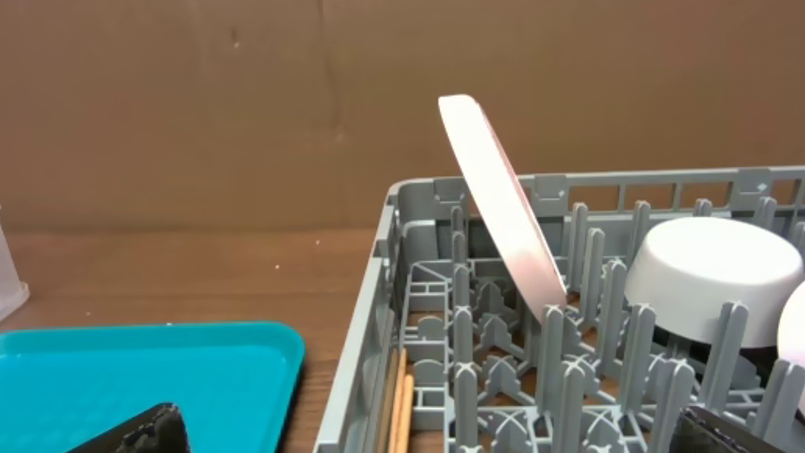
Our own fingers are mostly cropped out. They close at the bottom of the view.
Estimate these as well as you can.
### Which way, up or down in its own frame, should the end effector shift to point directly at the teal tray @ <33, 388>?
To aim directly at the teal tray @ <33, 388>, the end effector must shift, in its own frame, down.

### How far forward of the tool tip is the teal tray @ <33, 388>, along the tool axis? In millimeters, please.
Roughly 234 millimeters.

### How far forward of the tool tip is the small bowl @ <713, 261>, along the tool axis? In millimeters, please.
Roughly 231 millimeters.

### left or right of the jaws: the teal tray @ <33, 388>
Hmm, left.

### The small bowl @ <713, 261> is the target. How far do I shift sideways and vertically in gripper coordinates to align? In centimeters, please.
It's 19.0 centimeters to the right and 7.7 centimeters down.

